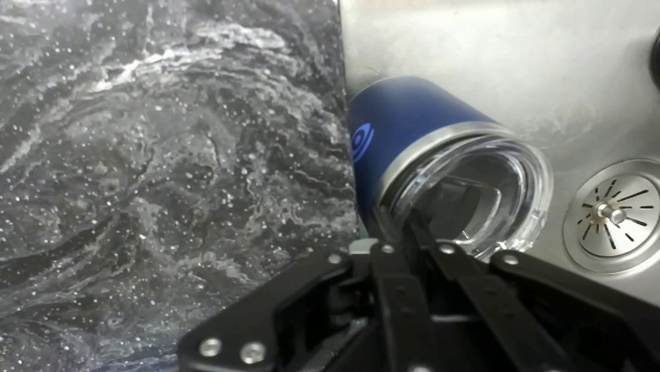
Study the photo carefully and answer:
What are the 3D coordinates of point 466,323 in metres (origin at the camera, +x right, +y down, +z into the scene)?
(0.034, 0.034, 0.095)

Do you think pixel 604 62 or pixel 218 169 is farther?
pixel 604 62

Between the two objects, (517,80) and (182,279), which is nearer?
(182,279)

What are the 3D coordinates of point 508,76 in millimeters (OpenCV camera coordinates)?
(139, -87, 295)

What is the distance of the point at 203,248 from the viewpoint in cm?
17.1

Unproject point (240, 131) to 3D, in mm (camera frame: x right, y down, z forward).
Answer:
(-37, -23, 157)

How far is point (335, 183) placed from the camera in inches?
6.53

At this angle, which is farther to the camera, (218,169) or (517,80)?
(517,80)

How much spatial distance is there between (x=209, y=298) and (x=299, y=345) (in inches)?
3.52

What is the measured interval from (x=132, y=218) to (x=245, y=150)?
5.9 cm

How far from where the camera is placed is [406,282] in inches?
3.97

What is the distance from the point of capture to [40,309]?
0.574 feet

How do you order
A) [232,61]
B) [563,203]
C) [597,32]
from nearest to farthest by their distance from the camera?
[232,61], [597,32], [563,203]

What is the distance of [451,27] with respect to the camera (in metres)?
0.281

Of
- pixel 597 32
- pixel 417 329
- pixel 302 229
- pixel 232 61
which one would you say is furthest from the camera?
pixel 597 32

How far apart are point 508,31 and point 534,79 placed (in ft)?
0.143

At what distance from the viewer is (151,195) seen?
0.163 meters

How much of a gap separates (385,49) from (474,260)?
20.4 cm

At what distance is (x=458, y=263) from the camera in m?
0.118

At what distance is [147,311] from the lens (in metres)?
0.178

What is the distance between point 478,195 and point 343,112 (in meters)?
0.079

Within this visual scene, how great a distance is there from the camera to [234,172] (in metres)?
0.162

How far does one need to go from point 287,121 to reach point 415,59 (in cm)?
16.9
